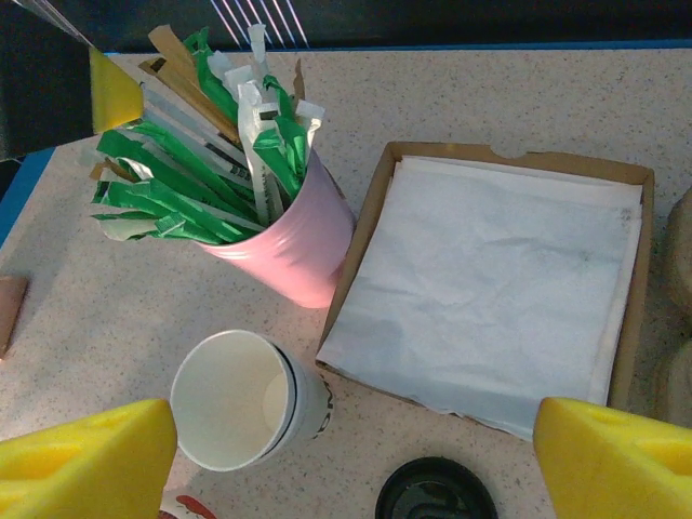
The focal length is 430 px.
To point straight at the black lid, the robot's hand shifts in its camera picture down.
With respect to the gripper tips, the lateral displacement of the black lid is 6.1 centimeters to the right.
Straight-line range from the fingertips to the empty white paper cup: 28.0 centimeters.
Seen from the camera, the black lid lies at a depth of 30.5 centimeters.
